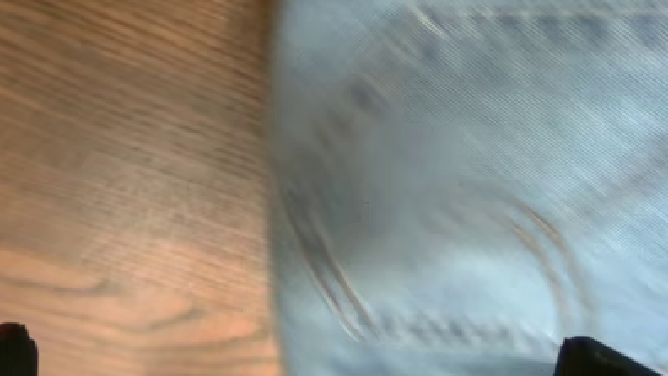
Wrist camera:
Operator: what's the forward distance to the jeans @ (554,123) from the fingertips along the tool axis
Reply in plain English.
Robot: The approach depth from the fingertips to the jeans is about 11.1 cm.
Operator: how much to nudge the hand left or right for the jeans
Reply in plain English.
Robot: Measured left/right from the fingertips, the jeans sit 9.2 cm to the right.
